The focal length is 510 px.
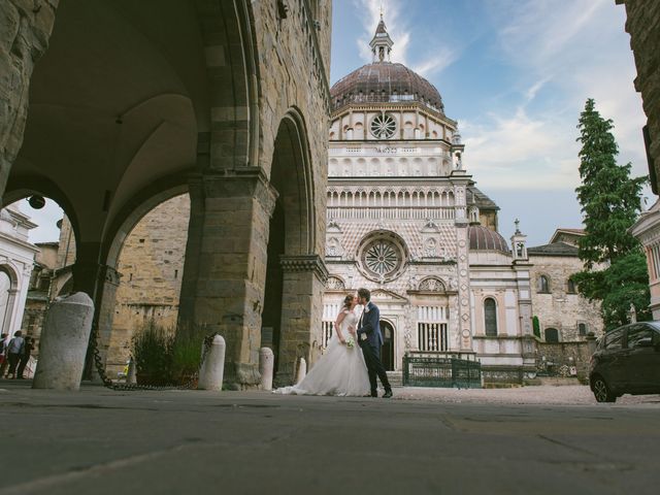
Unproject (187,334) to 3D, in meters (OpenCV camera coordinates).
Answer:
(-1.84, 1.12, 6.54)

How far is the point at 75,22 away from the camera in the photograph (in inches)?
331

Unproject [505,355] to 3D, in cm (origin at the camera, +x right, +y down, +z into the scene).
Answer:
(1146, 702, 3300)

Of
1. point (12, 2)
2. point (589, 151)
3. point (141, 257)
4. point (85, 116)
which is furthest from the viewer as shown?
point (589, 151)

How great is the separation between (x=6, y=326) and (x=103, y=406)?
1880cm

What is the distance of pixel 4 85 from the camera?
3.07 metres

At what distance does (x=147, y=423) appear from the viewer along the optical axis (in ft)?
6.28

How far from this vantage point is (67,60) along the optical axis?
932 cm

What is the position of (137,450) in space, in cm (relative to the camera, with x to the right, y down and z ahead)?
(-46, 48, 121)

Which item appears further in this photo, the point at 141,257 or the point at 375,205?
the point at 375,205

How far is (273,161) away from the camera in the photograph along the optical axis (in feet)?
36.8

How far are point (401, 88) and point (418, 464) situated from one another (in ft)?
142

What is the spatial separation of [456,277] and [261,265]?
27.0m

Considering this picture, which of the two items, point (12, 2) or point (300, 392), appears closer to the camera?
point (12, 2)

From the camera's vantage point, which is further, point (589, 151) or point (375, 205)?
point (375, 205)

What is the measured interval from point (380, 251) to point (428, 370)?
46.6 ft

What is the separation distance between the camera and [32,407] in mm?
2586

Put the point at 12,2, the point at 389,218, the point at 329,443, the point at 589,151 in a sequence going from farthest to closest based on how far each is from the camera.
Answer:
the point at 389,218
the point at 589,151
the point at 12,2
the point at 329,443

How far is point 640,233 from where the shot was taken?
19.0 m

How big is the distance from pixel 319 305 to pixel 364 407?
27.6 feet

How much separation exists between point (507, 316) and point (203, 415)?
34633 mm

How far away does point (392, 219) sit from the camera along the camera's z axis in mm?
34250

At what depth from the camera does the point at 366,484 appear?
0.97 meters
